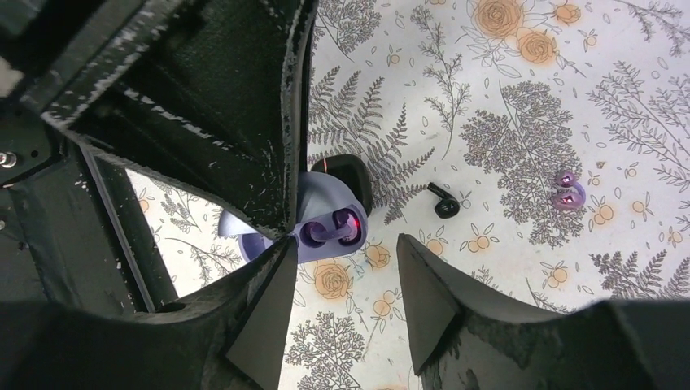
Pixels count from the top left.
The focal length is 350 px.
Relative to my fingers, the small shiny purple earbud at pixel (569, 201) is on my right.
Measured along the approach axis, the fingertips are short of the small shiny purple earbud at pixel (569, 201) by 3.1 in.
